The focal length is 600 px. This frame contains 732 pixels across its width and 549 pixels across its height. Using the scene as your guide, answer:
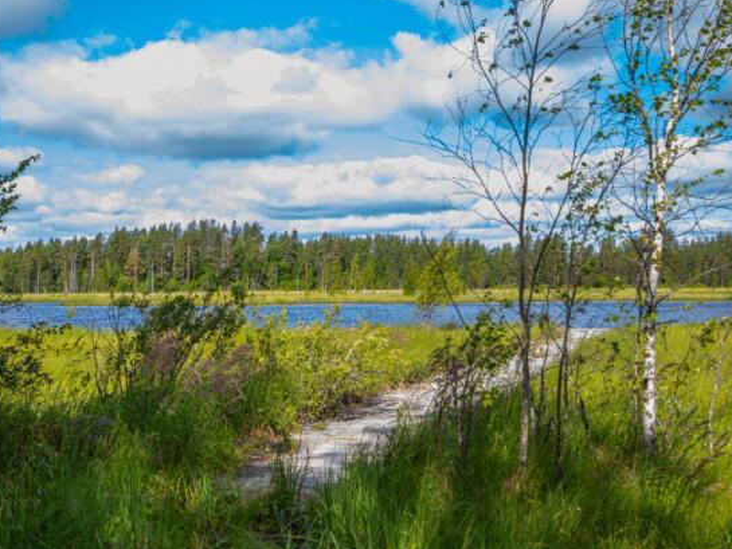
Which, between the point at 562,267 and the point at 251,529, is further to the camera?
the point at 562,267

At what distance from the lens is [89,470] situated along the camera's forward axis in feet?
13.6

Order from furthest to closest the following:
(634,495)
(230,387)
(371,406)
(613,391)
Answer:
(371,406) → (230,387) → (613,391) → (634,495)

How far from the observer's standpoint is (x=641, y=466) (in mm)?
4711

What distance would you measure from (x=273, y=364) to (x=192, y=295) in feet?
4.76

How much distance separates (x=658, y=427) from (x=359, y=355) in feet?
17.3

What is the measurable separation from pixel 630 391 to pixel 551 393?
257 centimetres

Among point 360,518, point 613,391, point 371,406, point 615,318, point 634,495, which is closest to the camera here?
point 360,518

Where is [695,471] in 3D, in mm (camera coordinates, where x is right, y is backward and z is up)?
(2306, -4300, -1388)

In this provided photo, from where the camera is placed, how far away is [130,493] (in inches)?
145

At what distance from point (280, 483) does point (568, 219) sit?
306cm

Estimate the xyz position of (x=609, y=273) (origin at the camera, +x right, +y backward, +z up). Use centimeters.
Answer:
(213, -534, 1)

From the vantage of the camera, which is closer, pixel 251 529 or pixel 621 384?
pixel 251 529

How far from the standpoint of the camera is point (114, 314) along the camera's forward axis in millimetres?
7556

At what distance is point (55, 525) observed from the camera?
3.21m

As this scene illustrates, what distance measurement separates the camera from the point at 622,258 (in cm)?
520

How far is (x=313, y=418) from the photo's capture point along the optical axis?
838cm

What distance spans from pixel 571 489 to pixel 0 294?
5450 mm

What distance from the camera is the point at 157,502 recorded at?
151 inches

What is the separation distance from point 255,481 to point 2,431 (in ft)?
6.98

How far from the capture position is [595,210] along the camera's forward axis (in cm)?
491

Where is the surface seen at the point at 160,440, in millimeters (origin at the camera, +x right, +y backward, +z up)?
(-1827, -5240, -1479)

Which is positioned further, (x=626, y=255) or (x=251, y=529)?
(x=626, y=255)
